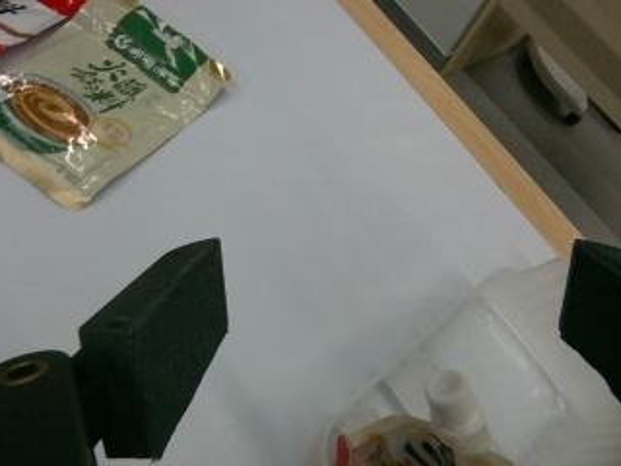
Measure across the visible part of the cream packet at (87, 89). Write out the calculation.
Real span ≈ 17.3 cm
Edge pixels: (1, 158), (170, 25)
Apparent span = sqrt((170 - 1)^2 + (158 - 25)^2) = 215 px
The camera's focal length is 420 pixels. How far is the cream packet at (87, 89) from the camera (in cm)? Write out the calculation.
Distance from the camera = focal length * real span / apparent span = 420 * 17.3 / 215 = 33.8 cm
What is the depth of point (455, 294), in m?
0.379
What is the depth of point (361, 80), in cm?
46.7
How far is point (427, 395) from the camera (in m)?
0.153
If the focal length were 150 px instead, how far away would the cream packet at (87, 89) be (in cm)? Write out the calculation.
Distance from the camera = focal length * real span / apparent span = 150 * 17.3 / 215 = 12.1 cm
